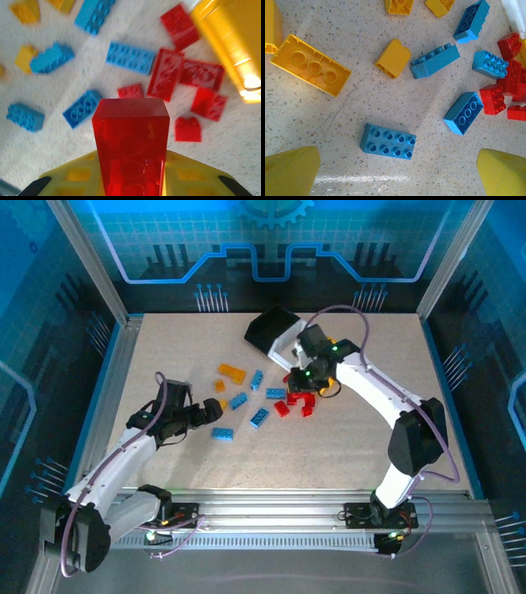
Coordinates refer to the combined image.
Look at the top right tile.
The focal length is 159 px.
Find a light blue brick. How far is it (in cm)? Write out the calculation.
Position in the image: (387, 141)
Edge pixels: (362, 137), (413, 149)
Span in the image = √((413 − 362)² + (149 − 137)²) = 52 px
Real span ≈ 6.6 cm
Depth = focal length × real span ÷ span in the image = 159 × 6.6 ÷ 52 = 20.2 cm
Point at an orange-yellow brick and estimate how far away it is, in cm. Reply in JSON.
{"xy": [310, 64], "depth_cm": 15.1}
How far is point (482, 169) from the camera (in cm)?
8.8
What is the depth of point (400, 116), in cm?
21.5
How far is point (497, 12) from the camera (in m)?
0.303
